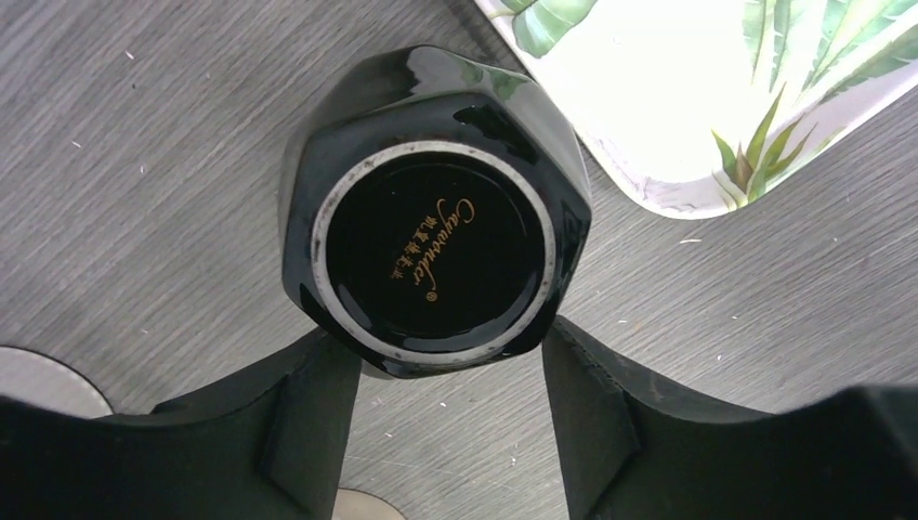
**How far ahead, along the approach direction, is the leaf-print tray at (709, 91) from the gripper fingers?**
About 8.7 centimeters

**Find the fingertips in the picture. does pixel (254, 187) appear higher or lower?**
Higher

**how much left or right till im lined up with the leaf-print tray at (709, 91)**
Right: 10.2 centimeters

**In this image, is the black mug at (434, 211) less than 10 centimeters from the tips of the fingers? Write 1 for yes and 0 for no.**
1

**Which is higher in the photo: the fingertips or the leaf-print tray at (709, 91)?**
The leaf-print tray at (709, 91)

